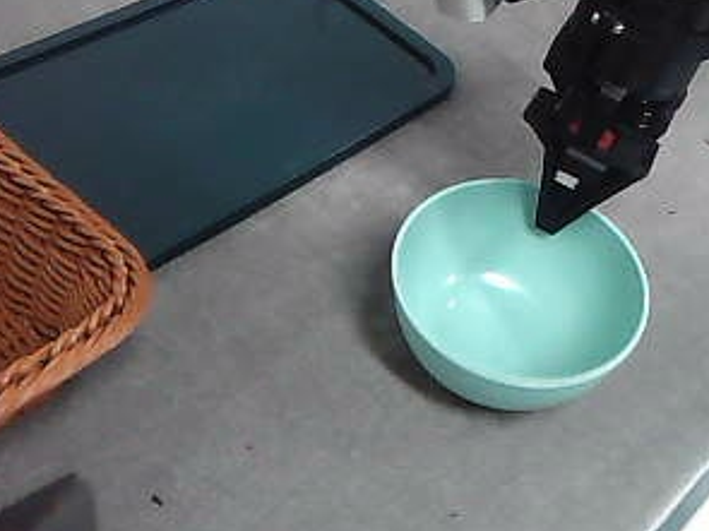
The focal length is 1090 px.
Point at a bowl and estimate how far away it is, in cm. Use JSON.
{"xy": [520, 318], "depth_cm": 54.2}
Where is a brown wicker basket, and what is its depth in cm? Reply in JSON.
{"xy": [44, 289], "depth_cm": 47.0}
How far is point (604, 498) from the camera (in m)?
0.491
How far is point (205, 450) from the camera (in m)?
0.466
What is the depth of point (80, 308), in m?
0.455
